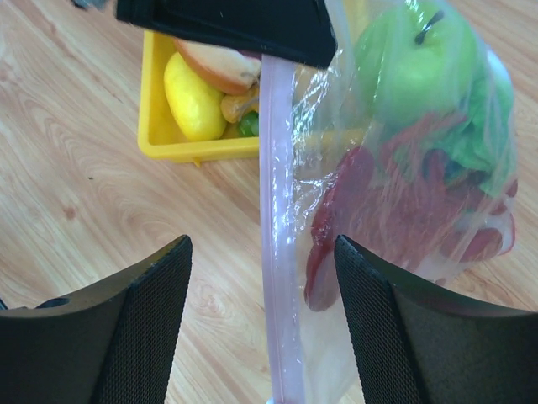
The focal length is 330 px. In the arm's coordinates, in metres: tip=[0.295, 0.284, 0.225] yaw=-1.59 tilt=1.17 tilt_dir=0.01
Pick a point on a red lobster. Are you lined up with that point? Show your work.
Red lobster: at (417, 204)
Where the gripper would land if it went straight down: (279, 277)
Gap right in the image ≈ 0.096 m
Gap up in the image ≈ 0.037 m
Image right, in the arm's axes = (cos(yaw), sin(yaw)) = (cos(-1.59), sin(-1.59)) = (-0.019, -1.000)
Image up, in the arm's axes = (-sin(yaw), cos(yaw)) = (1.000, -0.019)
Move = gap right × image right + gap up × image up = 0.096 × (-0.019, -1.000) + 0.037 × (1.000, -0.019) = (0.035, -0.097) m
New position = tip + move = (0.295, 0.284) + (0.035, -0.097) = (0.330, 0.187) m
Length of the move = √(0.035² + (-0.097)²) = 0.103 m
Lined up (within 0.02 m)? 0.103 ≥ 0.02, so no
